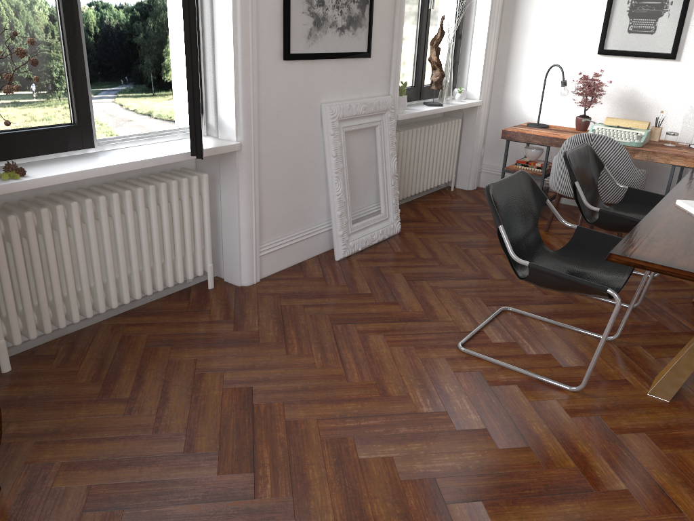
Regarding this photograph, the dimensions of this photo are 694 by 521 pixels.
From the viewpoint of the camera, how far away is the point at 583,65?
5.47 m

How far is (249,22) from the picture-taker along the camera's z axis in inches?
127

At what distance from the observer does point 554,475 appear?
2.30 m

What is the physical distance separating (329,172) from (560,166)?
1.88 m

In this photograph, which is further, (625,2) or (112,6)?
(112,6)

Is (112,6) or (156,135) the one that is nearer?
(156,135)

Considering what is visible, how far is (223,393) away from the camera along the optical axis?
107 inches

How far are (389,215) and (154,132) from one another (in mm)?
1996

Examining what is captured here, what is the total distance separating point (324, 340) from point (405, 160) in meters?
2.58

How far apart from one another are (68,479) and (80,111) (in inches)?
67.2

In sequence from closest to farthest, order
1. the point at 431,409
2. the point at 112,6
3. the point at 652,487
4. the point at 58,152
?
the point at 652,487 < the point at 431,409 < the point at 58,152 < the point at 112,6

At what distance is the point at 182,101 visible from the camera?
142 inches

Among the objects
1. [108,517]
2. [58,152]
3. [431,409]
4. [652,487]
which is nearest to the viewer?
[108,517]

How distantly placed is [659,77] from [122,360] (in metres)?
4.85

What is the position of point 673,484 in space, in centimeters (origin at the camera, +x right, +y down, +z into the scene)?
(124, 80, 229)

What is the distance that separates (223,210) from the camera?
12.0 ft

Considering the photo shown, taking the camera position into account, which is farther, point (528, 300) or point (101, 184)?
point (528, 300)

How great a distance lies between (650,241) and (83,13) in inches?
222

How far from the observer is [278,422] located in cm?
253

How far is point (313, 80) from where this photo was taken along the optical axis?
150 inches

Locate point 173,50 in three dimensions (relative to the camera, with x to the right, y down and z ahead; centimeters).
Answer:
(-102, -131, 354)

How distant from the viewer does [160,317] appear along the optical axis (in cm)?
334

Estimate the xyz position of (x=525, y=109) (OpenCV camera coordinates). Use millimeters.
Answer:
(1752, -1608, 5893)
